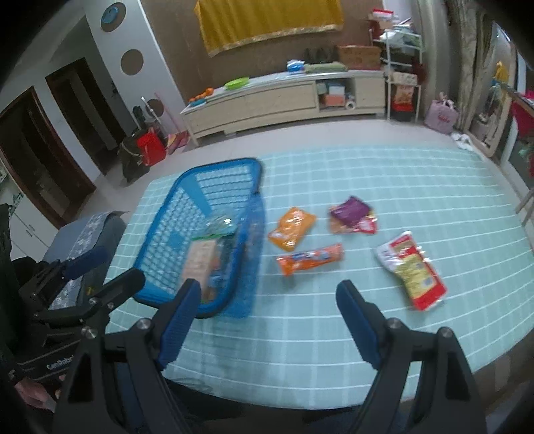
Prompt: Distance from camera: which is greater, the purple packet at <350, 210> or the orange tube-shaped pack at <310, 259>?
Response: The purple packet

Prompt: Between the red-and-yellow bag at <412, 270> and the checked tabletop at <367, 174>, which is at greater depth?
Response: The checked tabletop

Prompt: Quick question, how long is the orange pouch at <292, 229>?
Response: 86mm

